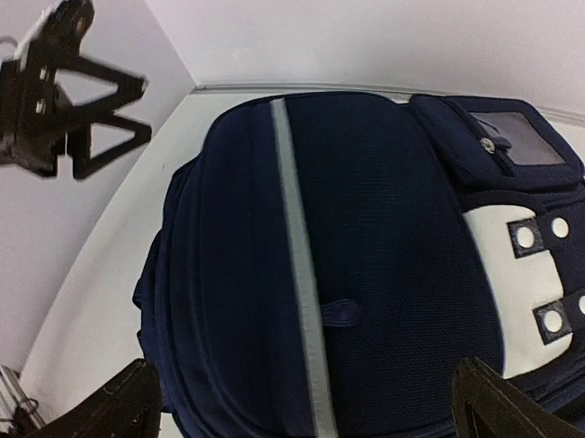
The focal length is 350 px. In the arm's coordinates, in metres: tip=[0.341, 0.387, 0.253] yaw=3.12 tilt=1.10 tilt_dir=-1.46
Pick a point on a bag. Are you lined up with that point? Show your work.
Bag: pixel (353, 243)
Spot straight below the gripper: (352, 396)
Offset right in the image: about 0.005 m
Offset up in the image: about 0.081 m
Image right, in the arm's axes = (cos(yaw), sin(yaw)) = (cos(3.12), sin(3.12)) = (-1.000, 0.022)
Image up, in the arm's axes = (-sin(yaw), cos(yaw)) = (-0.022, -1.000)
Move = offset right * image right + offset up * image up = 0.005 * (-1.000, 0.022) + 0.081 * (-0.022, -1.000) = (-0.007, -0.081) m
New position = tip + move = (0.341, 0.387) + (-0.007, -0.081) = (0.334, 0.306) m
Distance to move = sqrt((-0.007)^2 + (-0.081)^2) = 0.081 m
Lined up (within 0.02 m)? 0.081 >= 0.02, so no
